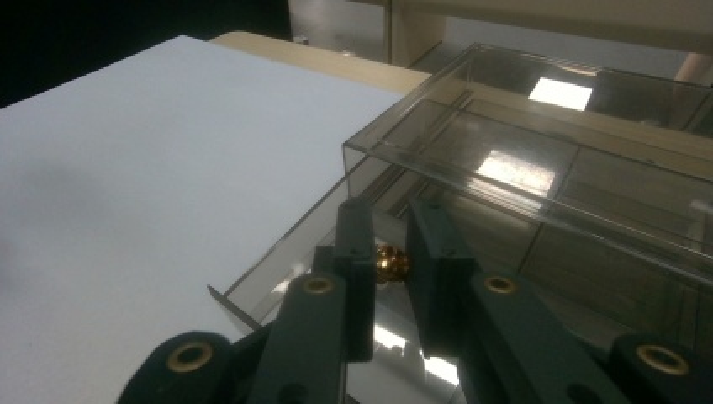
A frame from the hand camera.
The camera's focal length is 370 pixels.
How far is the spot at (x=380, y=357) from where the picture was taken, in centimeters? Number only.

19.7

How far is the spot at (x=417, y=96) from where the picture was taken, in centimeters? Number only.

18.3

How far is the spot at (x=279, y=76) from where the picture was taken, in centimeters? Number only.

45.0

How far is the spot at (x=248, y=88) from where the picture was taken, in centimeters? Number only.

43.0

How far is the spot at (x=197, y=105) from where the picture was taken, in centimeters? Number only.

40.8

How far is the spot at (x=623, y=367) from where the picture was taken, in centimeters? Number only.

5.5

